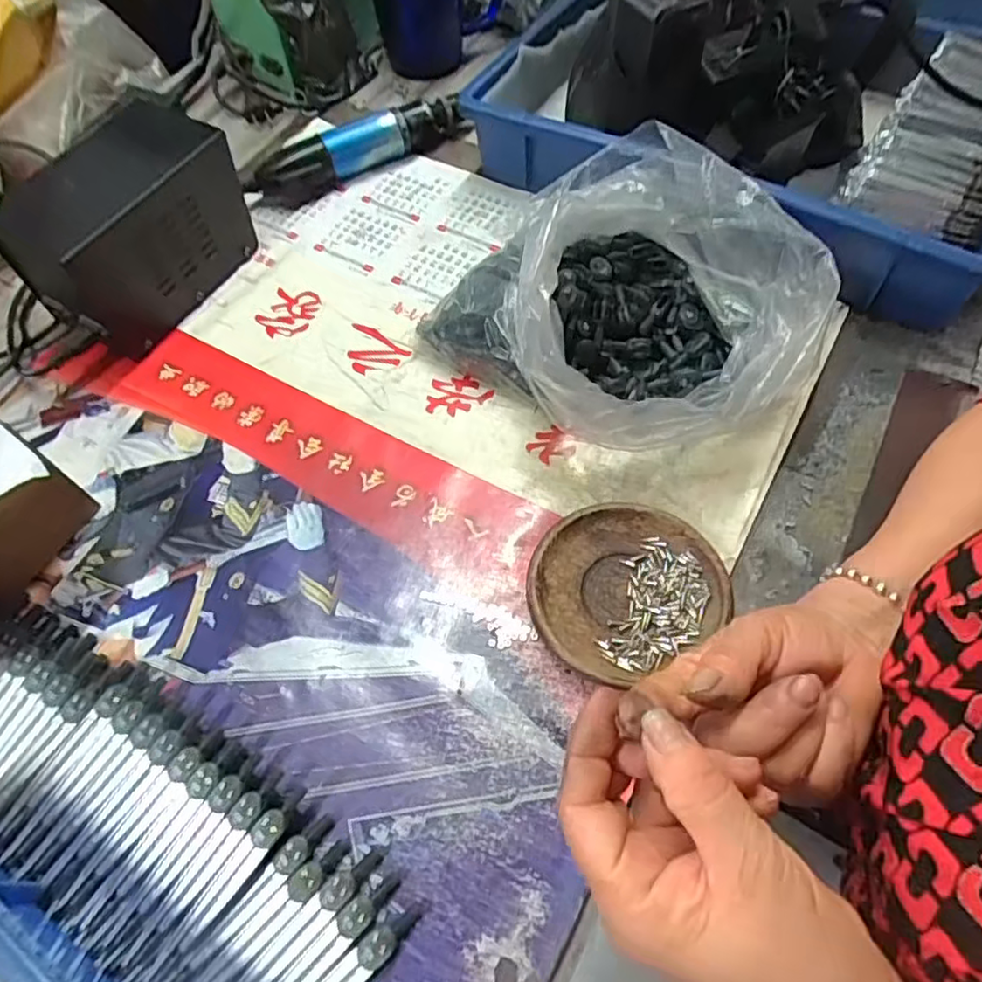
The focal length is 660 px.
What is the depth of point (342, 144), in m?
0.590
